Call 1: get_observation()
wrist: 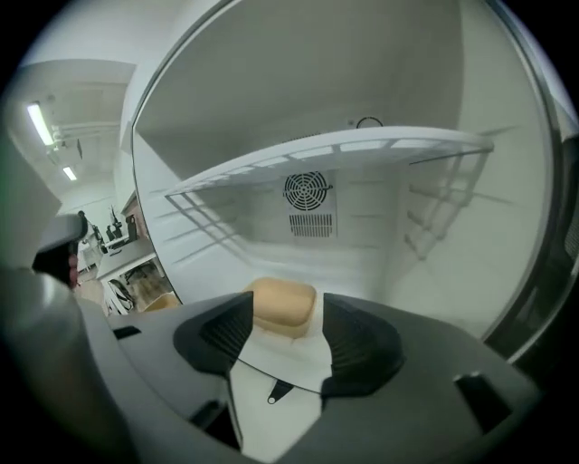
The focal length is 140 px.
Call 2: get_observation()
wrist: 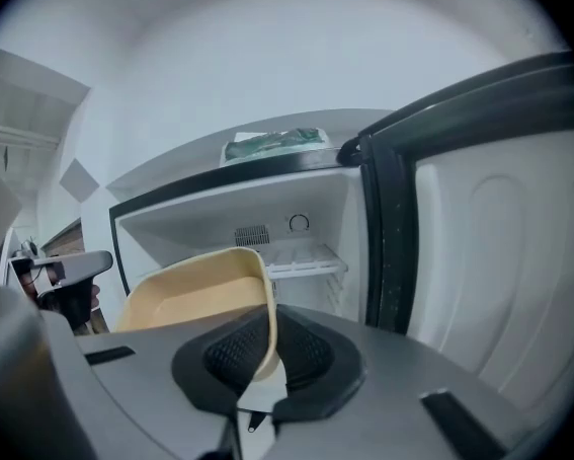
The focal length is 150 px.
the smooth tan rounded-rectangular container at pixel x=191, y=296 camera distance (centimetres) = 14
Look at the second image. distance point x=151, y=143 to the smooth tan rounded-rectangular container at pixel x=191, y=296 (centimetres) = 66
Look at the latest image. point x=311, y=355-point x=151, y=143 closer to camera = point x=311, y=355
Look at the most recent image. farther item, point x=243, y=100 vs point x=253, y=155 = point x=243, y=100
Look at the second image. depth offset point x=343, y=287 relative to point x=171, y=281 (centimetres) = 8
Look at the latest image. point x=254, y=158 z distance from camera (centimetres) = 19
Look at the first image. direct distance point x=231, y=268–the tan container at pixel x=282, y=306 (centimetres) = 15
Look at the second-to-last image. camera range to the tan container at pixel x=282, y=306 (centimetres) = 26
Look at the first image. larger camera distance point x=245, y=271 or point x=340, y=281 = point x=245, y=271
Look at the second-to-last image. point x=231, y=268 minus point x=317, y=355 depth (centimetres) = 13
